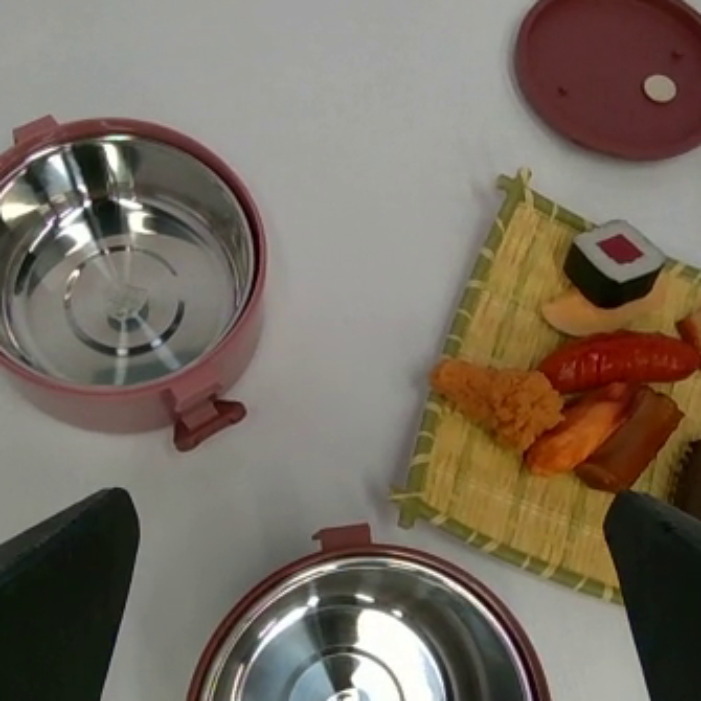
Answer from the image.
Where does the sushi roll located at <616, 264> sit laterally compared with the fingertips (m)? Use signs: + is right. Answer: 0.125
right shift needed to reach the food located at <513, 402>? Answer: yep
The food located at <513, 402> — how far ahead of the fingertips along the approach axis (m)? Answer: 0.192
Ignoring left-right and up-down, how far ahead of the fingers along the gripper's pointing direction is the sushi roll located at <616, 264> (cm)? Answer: 26.8
